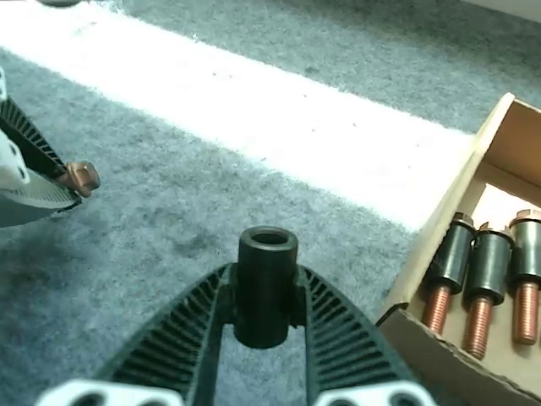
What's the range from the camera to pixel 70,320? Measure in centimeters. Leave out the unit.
18.2
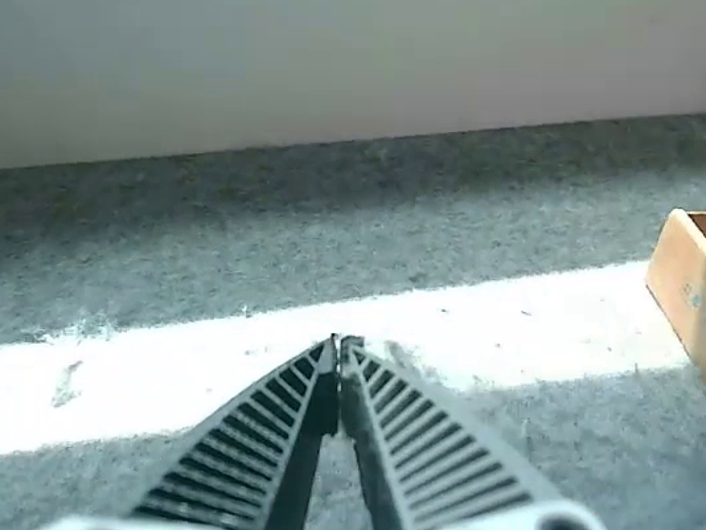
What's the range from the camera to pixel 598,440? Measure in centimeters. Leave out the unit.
25.4
